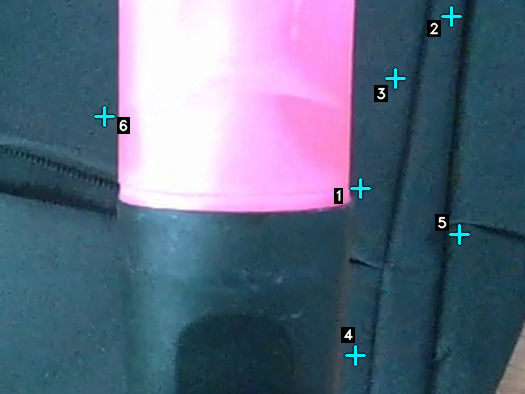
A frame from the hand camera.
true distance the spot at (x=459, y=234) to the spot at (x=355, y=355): 1.9 inches.
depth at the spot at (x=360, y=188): 8.2 inches.
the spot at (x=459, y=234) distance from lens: 8.3 inches.
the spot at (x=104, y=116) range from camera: 8.0 inches.
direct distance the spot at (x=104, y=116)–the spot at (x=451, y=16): 4.6 inches.
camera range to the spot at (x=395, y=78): 8.5 inches.
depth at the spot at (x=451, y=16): 8.8 inches.
